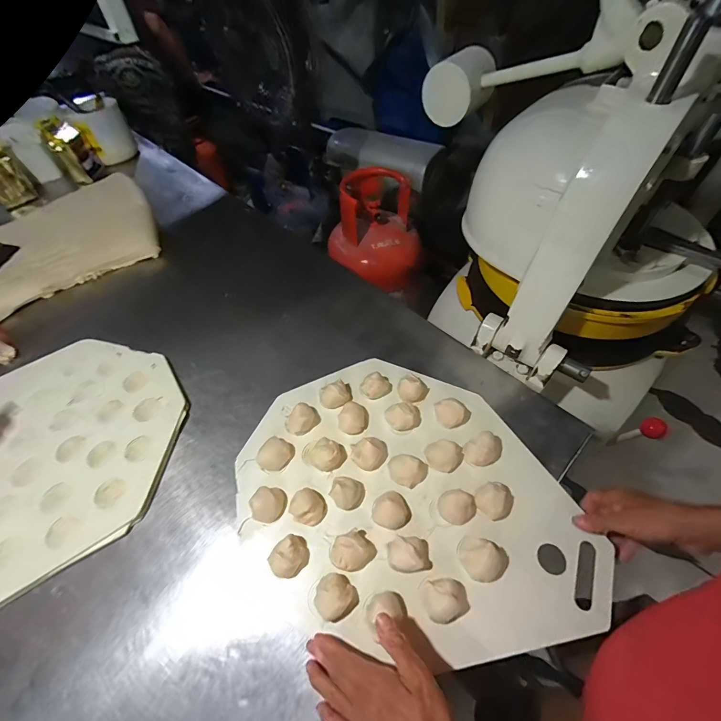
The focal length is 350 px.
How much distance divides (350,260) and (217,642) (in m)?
0.957

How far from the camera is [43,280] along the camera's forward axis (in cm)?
82.6

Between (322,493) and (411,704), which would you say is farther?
(322,493)

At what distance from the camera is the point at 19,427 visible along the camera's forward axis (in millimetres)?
600

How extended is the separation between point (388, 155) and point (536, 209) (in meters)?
0.883

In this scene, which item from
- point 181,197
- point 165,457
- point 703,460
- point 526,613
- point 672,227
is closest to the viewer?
point 526,613

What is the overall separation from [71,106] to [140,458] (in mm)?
1251

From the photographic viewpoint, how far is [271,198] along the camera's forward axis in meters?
1.213

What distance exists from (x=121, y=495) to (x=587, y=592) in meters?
0.643

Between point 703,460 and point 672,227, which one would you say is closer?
point 672,227

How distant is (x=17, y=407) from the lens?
0.620 m

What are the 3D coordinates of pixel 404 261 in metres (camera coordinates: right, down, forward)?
(0.133, -0.299, 1.069)

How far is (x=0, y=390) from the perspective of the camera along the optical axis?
64.5 centimetres

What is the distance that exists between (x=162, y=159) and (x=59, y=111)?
291 millimetres

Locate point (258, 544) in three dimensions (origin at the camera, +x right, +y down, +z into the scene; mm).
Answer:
(-139, 251, 483)

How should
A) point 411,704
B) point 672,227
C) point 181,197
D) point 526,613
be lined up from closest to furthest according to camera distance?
point 411,704 → point 526,613 → point 672,227 → point 181,197

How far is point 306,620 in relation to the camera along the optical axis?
433 millimetres

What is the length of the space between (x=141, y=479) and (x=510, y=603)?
53.9cm

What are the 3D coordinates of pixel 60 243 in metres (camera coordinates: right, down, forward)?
(-0.759, -0.296, 0.898)

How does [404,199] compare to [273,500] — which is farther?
[404,199]

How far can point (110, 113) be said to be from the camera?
3.696 ft

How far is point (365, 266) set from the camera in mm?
1107

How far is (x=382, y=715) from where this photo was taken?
1.095 feet
